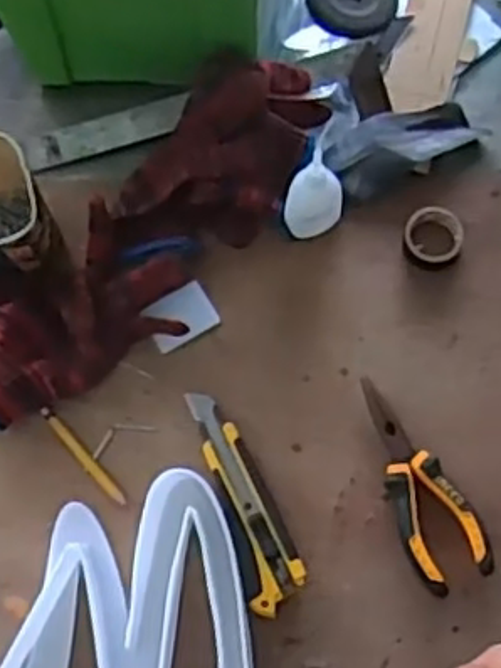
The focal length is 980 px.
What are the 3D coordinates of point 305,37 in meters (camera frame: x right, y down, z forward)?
(0.045, -0.240, 0.810)

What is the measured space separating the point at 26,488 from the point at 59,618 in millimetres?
95

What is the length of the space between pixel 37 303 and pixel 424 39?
38.1cm

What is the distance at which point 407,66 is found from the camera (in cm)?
80.7

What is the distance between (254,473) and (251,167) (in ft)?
0.755

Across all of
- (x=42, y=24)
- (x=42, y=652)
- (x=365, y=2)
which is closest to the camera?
(x=42, y=652)

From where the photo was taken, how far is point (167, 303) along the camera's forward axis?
28.70 inches

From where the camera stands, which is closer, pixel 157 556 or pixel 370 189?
pixel 157 556

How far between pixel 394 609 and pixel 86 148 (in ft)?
1.424

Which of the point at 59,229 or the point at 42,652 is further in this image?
the point at 59,229

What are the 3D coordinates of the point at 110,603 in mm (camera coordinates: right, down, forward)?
(-96, 185, 666)

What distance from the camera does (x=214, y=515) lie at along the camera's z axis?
666 millimetres

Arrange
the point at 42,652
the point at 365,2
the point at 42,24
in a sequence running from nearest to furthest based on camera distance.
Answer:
1. the point at 42,652
2. the point at 42,24
3. the point at 365,2

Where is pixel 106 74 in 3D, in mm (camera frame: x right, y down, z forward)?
(-113, -204, 795)

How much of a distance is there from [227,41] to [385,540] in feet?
1.252

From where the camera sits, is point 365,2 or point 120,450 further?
point 365,2

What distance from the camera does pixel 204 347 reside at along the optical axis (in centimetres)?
73.1

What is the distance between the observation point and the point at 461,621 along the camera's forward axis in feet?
2.163

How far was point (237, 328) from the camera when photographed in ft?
2.405

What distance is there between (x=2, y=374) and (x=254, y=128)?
258 mm

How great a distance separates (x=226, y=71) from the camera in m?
0.741

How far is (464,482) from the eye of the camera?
691 millimetres

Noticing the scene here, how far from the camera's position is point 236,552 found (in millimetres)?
661
